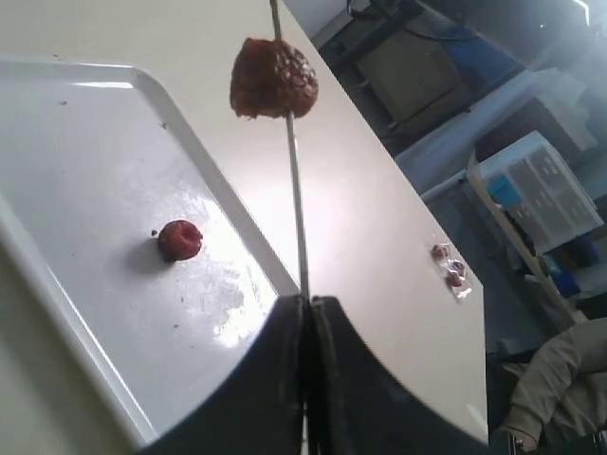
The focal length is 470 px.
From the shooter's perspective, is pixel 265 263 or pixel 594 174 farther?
pixel 594 174

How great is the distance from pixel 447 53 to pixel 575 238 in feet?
6.848

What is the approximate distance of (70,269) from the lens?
9.69 inches

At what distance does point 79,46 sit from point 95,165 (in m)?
0.112

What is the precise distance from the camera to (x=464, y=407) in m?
0.543

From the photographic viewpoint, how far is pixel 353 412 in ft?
0.223

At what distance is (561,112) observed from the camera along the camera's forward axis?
203.4cm

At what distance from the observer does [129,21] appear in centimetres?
42.5

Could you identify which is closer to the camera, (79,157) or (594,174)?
(79,157)

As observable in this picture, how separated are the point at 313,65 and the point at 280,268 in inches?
20.18

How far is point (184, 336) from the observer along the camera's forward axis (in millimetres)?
281

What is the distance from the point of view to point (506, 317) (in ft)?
6.377

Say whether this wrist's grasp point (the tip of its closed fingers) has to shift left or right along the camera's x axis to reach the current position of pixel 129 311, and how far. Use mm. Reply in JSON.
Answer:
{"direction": "left", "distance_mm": 97}

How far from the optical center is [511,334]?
1936 millimetres

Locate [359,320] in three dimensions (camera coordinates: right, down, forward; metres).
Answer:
(0.057, 0.113, 0.460)

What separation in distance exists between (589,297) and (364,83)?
7.414 feet

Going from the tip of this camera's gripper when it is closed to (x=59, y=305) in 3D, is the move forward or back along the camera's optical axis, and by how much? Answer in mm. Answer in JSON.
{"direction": "forward", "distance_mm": 104}

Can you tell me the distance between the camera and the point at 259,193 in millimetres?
440

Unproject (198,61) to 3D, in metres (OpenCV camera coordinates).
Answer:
(-0.108, -0.151, 0.488)

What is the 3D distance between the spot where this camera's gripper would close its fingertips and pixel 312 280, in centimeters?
31.5

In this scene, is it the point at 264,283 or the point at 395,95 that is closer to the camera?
the point at 264,283

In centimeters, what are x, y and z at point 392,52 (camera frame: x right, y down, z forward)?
(66.2, -113.0, 344.7)

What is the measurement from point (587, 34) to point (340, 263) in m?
0.292

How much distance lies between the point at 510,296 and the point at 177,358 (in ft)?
6.358

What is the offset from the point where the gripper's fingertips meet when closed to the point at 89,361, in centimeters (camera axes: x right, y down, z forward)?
(-10.1, 4.1, 10.1)

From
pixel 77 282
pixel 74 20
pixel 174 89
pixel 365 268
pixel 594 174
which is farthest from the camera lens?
pixel 594 174

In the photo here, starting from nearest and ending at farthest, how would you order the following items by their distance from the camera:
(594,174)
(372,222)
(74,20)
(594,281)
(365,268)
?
(74,20)
(365,268)
(372,222)
(594,281)
(594,174)
